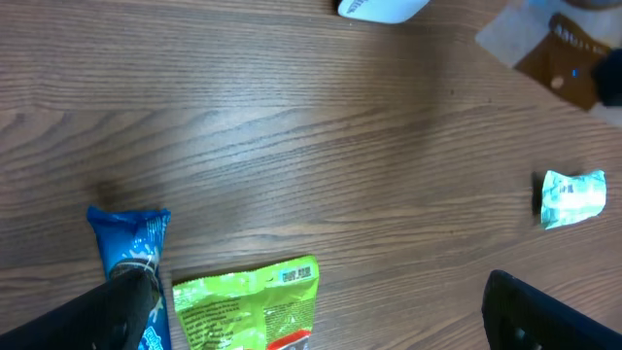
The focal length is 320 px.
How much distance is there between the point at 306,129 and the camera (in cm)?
33.1

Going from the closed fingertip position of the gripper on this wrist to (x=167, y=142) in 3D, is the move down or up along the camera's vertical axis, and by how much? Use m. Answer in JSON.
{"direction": "up", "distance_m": 0.064}

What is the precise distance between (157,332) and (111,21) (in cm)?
26.3

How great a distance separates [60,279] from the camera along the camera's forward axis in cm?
26.0

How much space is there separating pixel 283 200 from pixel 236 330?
0.13m

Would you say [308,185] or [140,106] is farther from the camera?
[308,185]

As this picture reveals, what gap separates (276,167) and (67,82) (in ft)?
0.62

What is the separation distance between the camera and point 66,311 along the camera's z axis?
6.7cm

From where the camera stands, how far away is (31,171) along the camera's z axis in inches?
9.79

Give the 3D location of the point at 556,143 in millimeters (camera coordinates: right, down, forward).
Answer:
(374, -50, 479)

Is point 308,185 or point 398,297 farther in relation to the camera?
point 398,297

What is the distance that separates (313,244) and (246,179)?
0.333ft

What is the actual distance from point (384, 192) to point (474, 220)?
152 millimetres

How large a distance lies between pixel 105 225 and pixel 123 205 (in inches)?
1.22

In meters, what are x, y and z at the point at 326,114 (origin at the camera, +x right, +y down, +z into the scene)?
(0.015, -0.066, 0.338)

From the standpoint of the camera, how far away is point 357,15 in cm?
33.2

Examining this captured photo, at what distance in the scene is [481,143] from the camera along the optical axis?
1.386 ft

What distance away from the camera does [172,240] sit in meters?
0.29

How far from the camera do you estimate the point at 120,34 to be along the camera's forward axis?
0.869ft

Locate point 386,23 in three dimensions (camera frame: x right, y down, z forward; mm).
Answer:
(84, -174, 358)

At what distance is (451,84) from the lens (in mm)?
398

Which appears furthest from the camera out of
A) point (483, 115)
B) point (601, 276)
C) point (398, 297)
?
point (601, 276)

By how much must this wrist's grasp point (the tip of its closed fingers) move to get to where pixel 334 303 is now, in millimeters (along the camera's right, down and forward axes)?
(26, 111, 261)

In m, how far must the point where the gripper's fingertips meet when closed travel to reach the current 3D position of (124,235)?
0.21

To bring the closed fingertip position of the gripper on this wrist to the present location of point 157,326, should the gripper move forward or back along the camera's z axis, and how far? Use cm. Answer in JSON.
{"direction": "forward", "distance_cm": 16.6}

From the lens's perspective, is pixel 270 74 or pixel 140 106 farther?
pixel 270 74

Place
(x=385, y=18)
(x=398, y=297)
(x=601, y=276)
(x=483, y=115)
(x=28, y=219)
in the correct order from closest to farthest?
(x=28, y=219) < (x=385, y=18) < (x=398, y=297) < (x=483, y=115) < (x=601, y=276)
